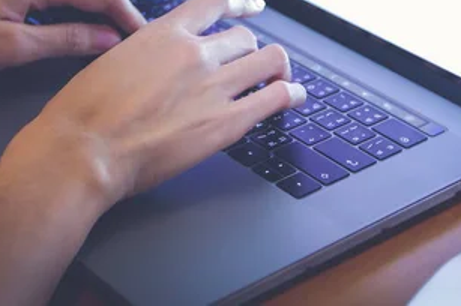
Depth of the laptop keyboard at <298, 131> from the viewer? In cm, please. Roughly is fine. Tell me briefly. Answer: The estimated depth of the laptop keyboard at <298, 131> from the camera is 87 cm.
